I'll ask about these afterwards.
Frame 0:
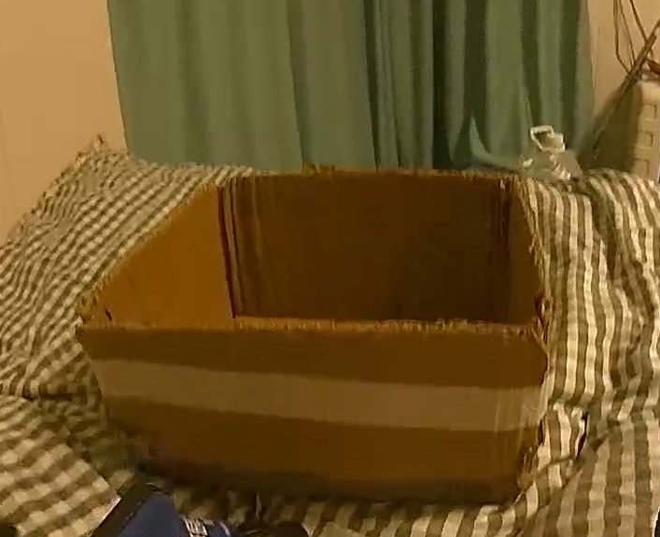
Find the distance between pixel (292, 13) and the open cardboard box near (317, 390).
172.3 cm

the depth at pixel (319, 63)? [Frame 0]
201.9 cm

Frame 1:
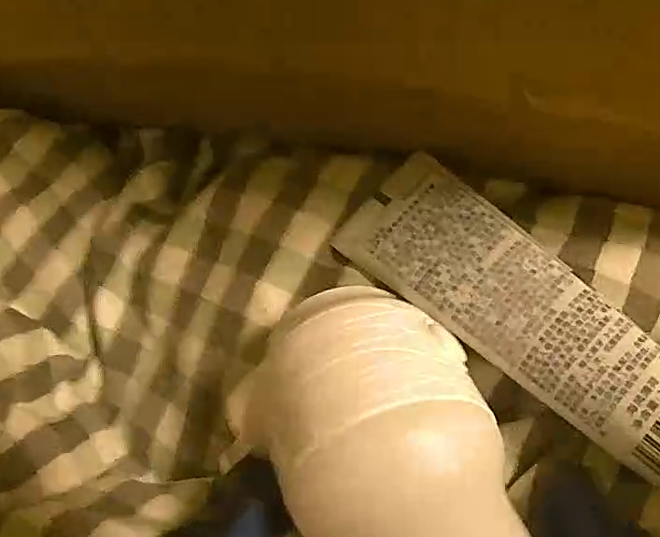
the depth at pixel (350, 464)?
8.1 cm

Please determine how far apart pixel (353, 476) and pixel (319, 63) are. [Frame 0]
189.7 cm

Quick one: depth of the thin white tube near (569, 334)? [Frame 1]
10.4 cm

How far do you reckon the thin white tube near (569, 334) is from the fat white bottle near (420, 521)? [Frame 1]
5.1 cm

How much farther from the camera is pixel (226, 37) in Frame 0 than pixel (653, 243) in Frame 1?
135.2 cm

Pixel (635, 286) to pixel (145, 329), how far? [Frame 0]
45.3 cm

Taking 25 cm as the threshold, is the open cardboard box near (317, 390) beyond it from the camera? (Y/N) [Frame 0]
Y

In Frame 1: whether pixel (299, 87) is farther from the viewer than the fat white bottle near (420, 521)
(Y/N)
Y

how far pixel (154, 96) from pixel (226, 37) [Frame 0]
31.5 cm

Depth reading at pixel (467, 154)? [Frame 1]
13.4 cm

